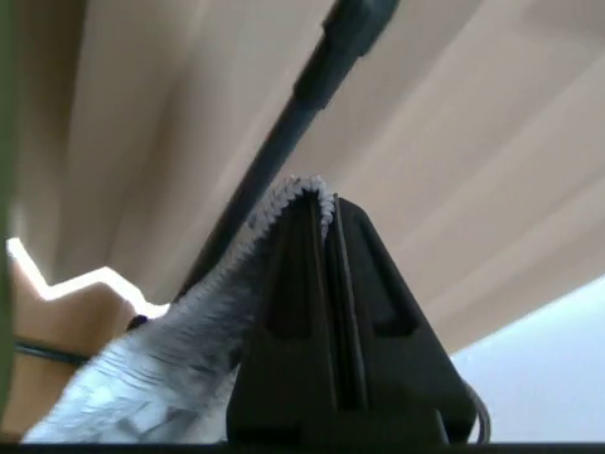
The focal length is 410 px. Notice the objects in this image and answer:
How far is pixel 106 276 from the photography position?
2.897 ft

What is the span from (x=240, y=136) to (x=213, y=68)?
4.24 inches

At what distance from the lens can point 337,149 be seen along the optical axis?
678 millimetres

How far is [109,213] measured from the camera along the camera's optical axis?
0.748 m

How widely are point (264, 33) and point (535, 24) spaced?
1.120 feet

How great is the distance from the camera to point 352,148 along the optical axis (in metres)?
0.672

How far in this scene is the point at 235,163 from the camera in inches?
25.42

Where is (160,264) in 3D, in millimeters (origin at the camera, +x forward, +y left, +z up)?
(888, 312, -81)

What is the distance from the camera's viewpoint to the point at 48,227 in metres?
0.731

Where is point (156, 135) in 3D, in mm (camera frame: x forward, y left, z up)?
(622, 224, 141)

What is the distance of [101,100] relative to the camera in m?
0.534

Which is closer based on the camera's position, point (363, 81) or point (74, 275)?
point (363, 81)

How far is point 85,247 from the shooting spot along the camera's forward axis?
809 millimetres

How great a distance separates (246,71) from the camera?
529mm

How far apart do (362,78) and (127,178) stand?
16.46 inches

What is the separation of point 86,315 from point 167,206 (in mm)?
284

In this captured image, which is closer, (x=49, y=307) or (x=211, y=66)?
(x=211, y=66)

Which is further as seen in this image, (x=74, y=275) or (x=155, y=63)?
(x=74, y=275)

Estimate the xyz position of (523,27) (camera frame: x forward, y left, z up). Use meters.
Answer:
(0.519, -0.281, 0.254)

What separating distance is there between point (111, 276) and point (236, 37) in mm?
625
